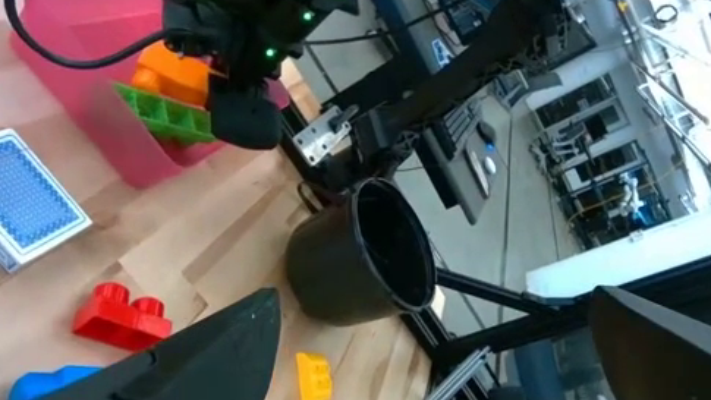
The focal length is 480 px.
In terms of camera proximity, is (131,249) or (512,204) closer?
(131,249)

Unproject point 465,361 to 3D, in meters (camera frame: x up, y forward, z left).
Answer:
(-0.265, 0.755, -0.181)

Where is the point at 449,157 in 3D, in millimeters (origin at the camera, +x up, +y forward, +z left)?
(101, 1126, -225)

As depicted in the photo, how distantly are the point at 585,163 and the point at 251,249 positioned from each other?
5.147 m

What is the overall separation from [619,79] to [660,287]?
16.164ft

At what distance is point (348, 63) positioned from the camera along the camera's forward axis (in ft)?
10.294

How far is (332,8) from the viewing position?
39.9 centimetres

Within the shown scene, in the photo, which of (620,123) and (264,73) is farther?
(620,123)

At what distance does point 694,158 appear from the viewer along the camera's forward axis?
14.756 ft

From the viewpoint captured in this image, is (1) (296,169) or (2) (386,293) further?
(1) (296,169)

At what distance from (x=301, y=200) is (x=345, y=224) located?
0.179m

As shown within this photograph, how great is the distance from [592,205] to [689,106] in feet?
4.373

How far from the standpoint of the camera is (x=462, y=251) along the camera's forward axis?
3528 mm

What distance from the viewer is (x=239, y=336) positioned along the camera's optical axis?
0.277ft

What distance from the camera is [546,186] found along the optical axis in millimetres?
5237

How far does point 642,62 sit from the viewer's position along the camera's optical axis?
461.4 centimetres

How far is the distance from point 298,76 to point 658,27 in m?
5.002

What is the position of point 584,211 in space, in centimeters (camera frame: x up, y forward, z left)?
(-12.7, 500.2, -250.9)

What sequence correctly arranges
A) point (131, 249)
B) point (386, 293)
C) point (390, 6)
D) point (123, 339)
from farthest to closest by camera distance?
point (390, 6) → point (386, 293) → point (131, 249) → point (123, 339)

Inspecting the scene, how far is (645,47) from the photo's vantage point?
180.16 inches

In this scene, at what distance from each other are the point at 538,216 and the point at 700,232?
162.4 centimetres

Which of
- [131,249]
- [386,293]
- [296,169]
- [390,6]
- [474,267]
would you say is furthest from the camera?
[474,267]

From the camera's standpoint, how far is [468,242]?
3.689 meters
